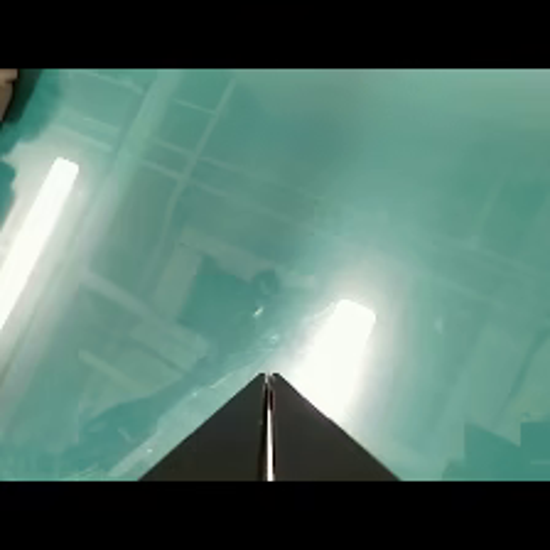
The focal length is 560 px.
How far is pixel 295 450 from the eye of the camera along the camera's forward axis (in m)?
0.13
